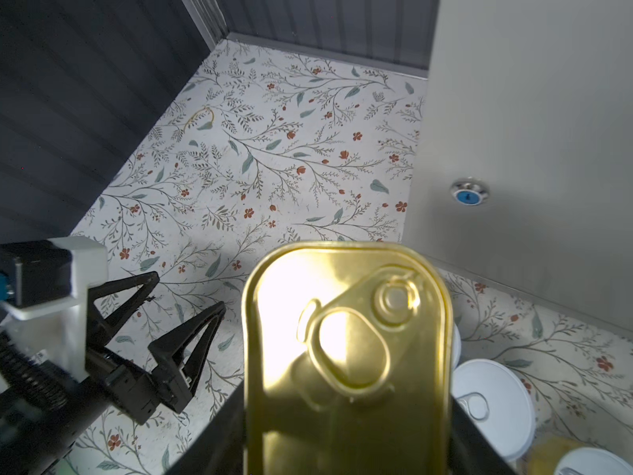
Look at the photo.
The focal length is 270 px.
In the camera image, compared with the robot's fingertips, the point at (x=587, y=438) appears lower.
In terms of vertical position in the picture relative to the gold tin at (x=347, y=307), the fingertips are further down.
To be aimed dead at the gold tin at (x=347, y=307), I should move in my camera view up.
